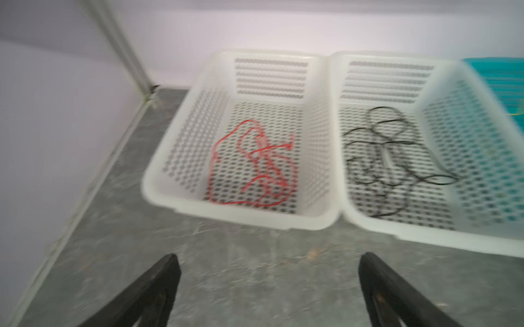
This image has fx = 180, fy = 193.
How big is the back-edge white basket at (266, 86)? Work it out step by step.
Real span: about 26.0 cm
Opposite edges: (164, 135), (333, 142)
Span in the image = sqrt((333 - 164)^2 + (142 - 135)^2) = 169 px
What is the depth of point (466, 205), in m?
0.299
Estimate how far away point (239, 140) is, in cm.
40.6
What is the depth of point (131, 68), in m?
0.487
